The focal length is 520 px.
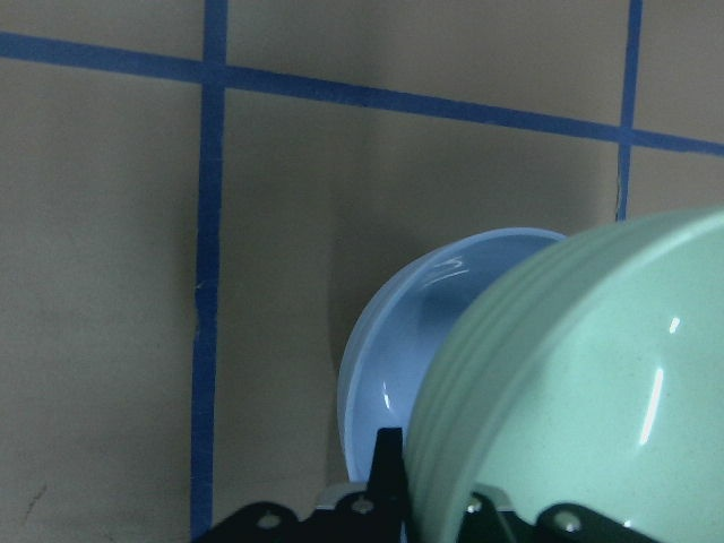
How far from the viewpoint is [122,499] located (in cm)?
23.6

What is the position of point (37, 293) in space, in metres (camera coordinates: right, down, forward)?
(-0.136, 0.008, 0.217)

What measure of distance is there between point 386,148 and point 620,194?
15.5cm

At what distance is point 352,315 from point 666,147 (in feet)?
0.75

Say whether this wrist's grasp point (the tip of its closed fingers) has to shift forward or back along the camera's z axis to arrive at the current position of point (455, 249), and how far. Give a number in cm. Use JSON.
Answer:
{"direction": "forward", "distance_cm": 4.1}

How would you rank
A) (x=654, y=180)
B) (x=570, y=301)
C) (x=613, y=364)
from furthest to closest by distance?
(x=654, y=180) > (x=613, y=364) > (x=570, y=301)

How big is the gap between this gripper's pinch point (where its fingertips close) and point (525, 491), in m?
0.04

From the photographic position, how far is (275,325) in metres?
0.25

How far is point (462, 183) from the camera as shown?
0.920 ft

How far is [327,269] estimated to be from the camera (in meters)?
0.26

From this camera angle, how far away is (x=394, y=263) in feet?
0.89

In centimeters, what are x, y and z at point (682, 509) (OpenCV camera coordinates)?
(10.3, 7.6, 16.9)

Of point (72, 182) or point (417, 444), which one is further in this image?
point (72, 182)

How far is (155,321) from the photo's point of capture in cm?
23.4

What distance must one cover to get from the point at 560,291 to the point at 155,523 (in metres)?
0.22

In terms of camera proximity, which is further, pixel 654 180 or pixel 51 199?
pixel 654 180

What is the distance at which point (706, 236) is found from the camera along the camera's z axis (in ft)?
0.48

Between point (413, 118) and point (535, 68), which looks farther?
point (535, 68)

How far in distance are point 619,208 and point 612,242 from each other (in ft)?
0.75

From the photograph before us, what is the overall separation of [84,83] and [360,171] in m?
0.12

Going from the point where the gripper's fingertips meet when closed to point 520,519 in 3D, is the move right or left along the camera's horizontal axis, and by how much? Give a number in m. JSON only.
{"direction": "right", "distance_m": 0.021}

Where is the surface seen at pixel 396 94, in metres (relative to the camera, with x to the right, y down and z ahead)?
(0.016, -0.090, 0.264)

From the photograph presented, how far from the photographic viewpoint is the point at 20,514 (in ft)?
0.73

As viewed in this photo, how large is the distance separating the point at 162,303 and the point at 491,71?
205 millimetres

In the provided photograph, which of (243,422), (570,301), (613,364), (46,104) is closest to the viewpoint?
(570,301)

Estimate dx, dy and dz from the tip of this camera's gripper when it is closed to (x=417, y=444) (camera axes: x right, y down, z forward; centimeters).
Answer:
(0.0, -1.7, -3.4)

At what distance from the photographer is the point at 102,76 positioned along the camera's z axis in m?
0.22
